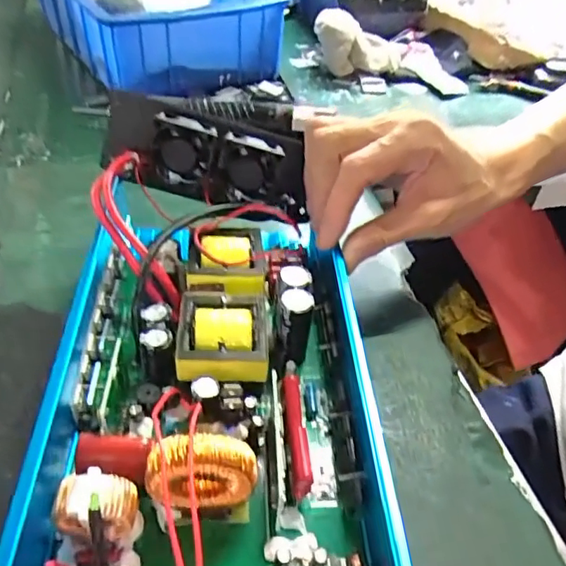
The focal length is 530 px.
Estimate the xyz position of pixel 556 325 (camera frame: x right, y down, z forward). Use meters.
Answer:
(0.534, 0.085, 1.042)

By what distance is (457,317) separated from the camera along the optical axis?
1.13m

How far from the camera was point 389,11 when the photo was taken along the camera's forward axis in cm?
65.8

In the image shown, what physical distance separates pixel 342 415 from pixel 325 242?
9.8cm

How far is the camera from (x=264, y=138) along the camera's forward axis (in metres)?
0.34

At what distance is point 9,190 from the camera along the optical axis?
1.360ft

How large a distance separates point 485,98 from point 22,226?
0.48 meters

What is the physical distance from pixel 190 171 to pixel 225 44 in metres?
0.28

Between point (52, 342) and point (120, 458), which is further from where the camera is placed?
point (52, 342)

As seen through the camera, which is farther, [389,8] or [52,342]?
[389,8]

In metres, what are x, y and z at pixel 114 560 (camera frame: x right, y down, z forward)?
(-0.065, 0.108, 0.200)

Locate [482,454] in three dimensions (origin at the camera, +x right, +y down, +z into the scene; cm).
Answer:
(10.5, 9.0, 27.5)

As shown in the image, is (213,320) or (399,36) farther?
(399,36)

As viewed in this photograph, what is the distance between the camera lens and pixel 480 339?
1.14m

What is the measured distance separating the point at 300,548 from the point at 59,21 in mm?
572

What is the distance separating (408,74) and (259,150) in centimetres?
36.1

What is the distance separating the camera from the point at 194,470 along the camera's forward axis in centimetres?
19.3

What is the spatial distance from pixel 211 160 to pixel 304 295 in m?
0.12

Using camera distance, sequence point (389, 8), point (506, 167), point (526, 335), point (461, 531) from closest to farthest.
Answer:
point (461, 531) → point (506, 167) → point (389, 8) → point (526, 335)

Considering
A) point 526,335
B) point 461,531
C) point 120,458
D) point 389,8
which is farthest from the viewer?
point 526,335

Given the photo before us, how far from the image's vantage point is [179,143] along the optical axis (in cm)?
32.5

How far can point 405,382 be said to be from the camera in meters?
0.31

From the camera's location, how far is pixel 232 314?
26.6 centimetres
